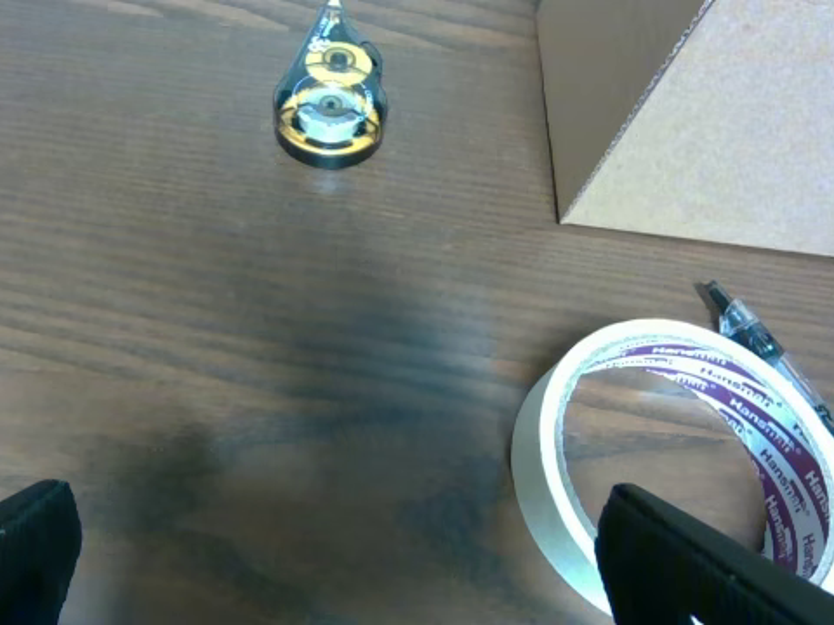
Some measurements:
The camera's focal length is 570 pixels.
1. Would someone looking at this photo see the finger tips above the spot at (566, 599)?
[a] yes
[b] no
a
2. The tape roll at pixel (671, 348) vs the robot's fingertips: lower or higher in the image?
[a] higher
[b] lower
a
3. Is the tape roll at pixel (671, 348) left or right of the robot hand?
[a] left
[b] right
b
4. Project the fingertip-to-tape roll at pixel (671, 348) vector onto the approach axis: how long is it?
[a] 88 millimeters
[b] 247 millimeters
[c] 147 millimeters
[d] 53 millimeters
a
